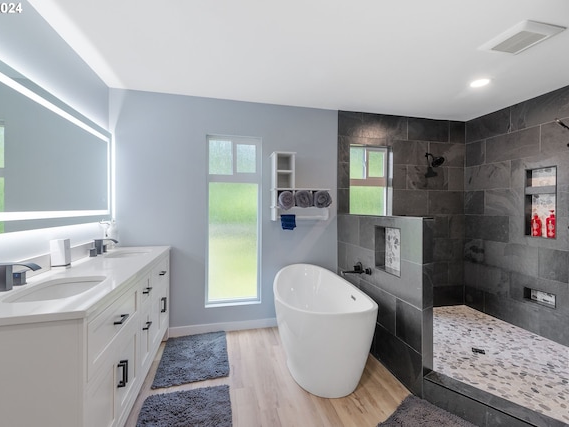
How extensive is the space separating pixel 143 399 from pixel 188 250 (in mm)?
1328

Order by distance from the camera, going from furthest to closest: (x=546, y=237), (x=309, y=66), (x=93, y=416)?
(x=546, y=237), (x=309, y=66), (x=93, y=416)

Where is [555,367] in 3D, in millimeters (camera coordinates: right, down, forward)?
(2163, 1227, 2104)

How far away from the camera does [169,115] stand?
2.89 meters

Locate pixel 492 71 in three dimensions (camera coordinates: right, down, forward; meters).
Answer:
(1.79, -1.22, 2.30)

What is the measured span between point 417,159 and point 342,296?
207cm

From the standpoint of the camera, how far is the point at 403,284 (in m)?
2.11

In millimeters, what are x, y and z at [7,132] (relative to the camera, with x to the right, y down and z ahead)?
(-1446, -424, 1520)

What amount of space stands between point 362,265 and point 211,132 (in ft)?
6.86

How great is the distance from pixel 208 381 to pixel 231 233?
1.45 meters

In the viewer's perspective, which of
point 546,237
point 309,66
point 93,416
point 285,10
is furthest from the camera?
point 546,237

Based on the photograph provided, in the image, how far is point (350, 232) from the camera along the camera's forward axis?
2981 millimetres

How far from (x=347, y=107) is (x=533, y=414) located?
2974 millimetres

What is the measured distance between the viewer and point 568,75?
7.52 feet

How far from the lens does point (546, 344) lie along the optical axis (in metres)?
2.48

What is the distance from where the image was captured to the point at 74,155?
85.7 inches

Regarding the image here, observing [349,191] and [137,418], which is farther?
[349,191]

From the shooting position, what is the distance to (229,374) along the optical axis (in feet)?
7.40

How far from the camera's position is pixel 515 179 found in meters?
2.97

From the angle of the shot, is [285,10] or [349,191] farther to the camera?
[349,191]

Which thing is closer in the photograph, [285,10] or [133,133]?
[285,10]

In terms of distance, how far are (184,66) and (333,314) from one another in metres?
2.26

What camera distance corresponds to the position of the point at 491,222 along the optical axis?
3224 mm
